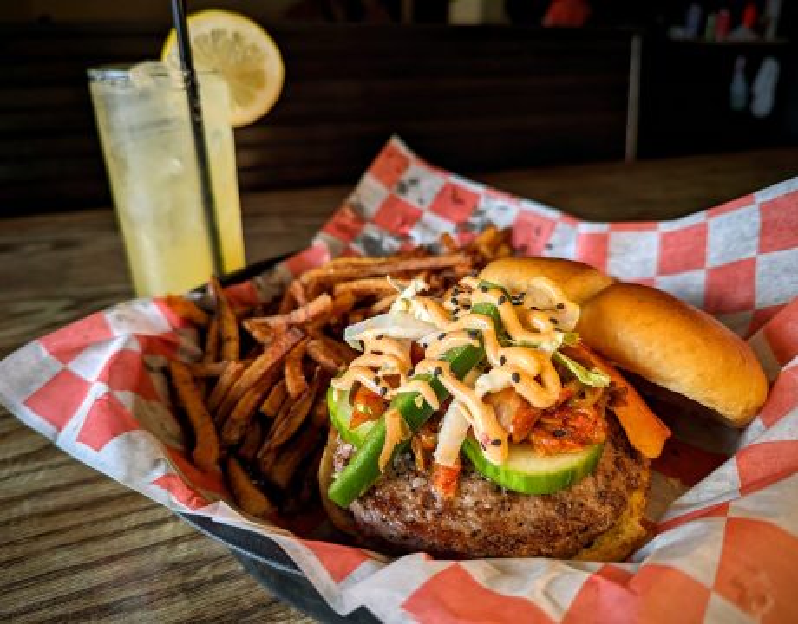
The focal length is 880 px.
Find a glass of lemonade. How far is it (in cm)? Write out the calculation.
Location: (167, 174)
Edge pixels: (143, 63), (191, 286)
Size in pixels = √((191 - 143)² + (286 - 63)²) = 228 px
Physical size ≈ 12.3 cm
Distance from the camera = focal length · physical size / size in pixels = 880 · 12.3 / 228 = 47.5 cm
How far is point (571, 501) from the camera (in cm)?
31.2
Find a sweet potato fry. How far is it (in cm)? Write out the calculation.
Location: (380, 267)
Edge pixels: (300, 278), (467, 257)
Size in pixels = √((467 - 300)² + (278 - 257)²) = 168 px
Physical size ≈ 8.3 cm
Distance from the camera = focal length · physical size / size in pixels = 880 · 8.3 / 168 = 43.5 cm
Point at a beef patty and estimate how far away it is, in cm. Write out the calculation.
Location: (497, 508)
Edge pixels: (354, 519), (646, 484)
Size in pixels = √((646 - 354)² + (519 - 484)²) = 294 px
Physical size ≈ 10.4 cm
Distance from the camera = focal length · physical size / size in pixels = 880 · 10.4 / 294 = 31.1 cm
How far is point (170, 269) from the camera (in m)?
0.488
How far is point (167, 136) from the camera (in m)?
0.464
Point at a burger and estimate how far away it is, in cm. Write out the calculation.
Location: (521, 411)
Edge pixels: (320, 470), (746, 345)
Size in pixels = √((746 - 320)² + (470 - 345)²) = 444 px
Physical size ≈ 15.9 cm
Distance from the camera = focal length · physical size / size in pixels = 880 · 15.9 / 444 = 31.5 cm
